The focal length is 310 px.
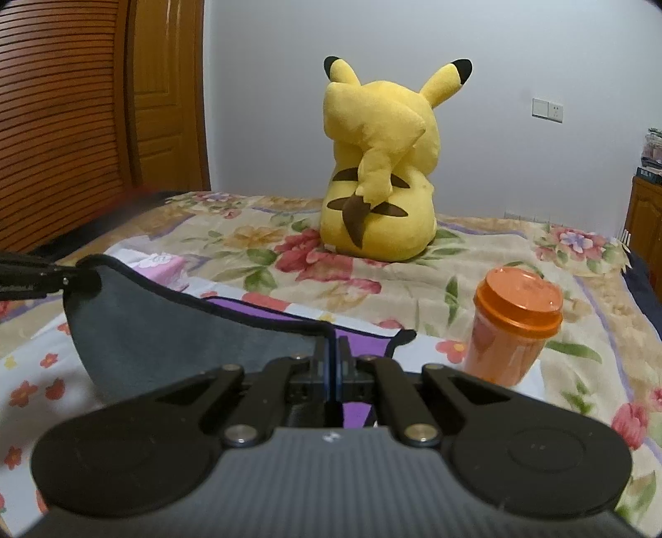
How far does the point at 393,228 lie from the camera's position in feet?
1.818

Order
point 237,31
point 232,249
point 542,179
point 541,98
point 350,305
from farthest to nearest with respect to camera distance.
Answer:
1. point 237,31
2. point 542,179
3. point 541,98
4. point 232,249
5. point 350,305

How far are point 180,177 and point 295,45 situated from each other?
1.030 meters

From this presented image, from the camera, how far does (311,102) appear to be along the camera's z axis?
1.483m

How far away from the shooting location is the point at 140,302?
0.193 m

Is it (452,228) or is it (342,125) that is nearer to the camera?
(342,125)

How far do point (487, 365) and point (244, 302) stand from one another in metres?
0.328

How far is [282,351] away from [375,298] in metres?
0.322

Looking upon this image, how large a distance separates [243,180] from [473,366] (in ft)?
6.104

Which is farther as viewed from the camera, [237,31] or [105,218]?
[237,31]

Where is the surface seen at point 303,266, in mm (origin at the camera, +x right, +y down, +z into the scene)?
(-52, -4, 575)

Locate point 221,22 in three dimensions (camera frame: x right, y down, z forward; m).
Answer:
(-0.692, -1.555, 1.375)

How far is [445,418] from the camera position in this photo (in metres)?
0.067

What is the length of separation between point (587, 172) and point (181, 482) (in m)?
1.772

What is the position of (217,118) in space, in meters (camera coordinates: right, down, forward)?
(-0.724, -0.966, 1.705)

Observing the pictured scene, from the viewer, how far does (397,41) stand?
1.185m

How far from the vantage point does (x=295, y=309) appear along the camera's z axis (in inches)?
16.52

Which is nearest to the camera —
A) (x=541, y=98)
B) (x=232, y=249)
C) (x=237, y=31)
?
(x=232, y=249)

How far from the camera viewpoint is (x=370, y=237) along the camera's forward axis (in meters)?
0.560

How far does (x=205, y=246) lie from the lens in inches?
26.65

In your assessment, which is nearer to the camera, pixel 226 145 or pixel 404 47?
pixel 404 47

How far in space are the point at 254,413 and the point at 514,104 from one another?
1.613 meters

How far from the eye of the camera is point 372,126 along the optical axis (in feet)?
1.574
